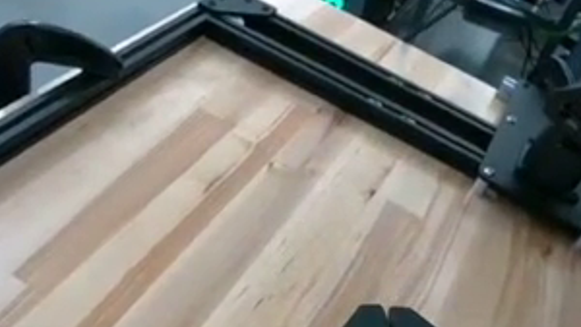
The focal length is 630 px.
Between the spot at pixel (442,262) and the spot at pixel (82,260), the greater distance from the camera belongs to the spot at pixel (442,262).
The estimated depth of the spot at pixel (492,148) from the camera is 59.3 centimetres.
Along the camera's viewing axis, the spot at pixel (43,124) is 48.3 centimetres out.
